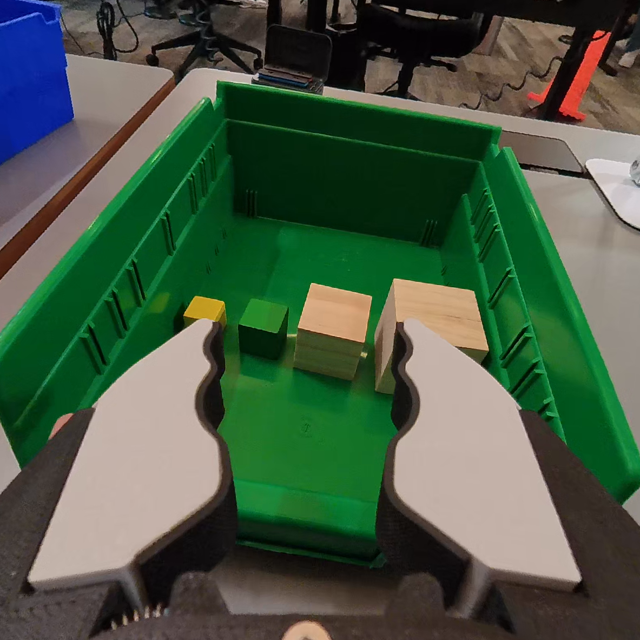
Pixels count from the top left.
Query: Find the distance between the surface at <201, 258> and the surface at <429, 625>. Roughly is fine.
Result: About 0.29 m
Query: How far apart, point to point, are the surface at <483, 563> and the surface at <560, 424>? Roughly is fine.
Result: About 0.14 m
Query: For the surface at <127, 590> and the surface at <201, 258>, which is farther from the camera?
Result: The surface at <201, 258>
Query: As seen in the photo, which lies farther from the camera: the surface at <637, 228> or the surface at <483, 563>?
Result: The surface at <637, 228>
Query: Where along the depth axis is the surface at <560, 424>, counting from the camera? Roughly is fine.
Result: About 0.17 m
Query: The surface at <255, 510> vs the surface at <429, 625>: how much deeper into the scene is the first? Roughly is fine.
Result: About 0.11 m
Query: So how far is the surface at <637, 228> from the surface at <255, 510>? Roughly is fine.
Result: About 0.49 m
